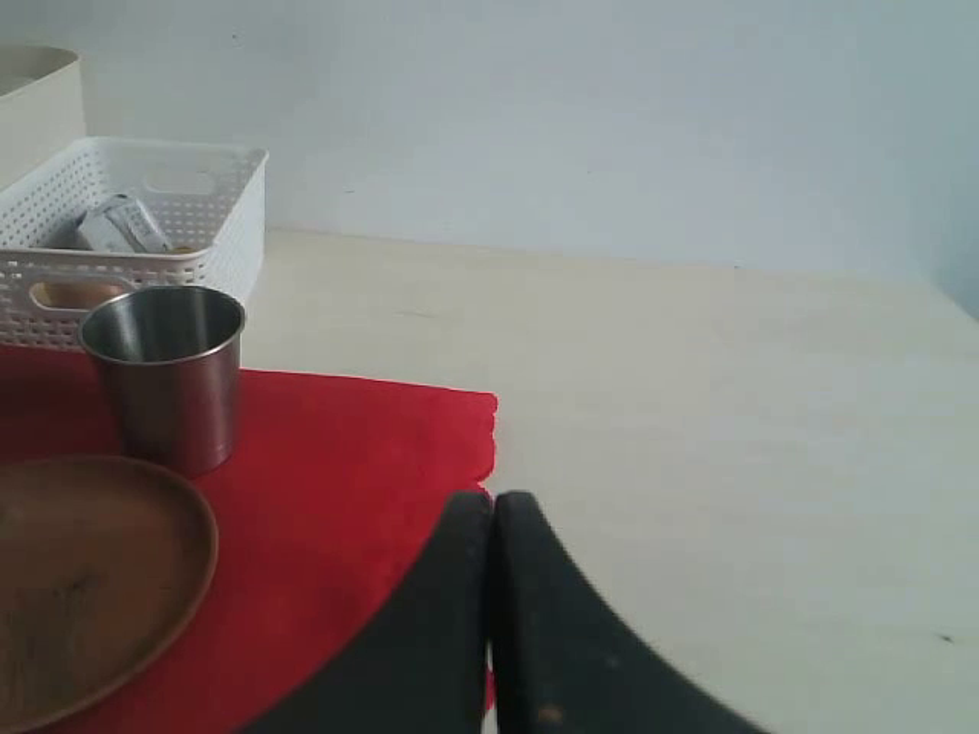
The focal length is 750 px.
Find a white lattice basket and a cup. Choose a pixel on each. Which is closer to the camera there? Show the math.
White lattice basket: pixel (202, 191), depth ~ 62.4 cm
Cup: pixel (161, 344), depth ~ 41.4 cm
Depths: 41.4 < 62.4
Closer: cup
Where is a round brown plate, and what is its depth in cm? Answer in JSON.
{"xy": [107, 539], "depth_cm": 34.8}
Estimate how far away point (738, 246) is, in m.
0.69
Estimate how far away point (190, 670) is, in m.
0.30
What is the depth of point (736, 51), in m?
0.59
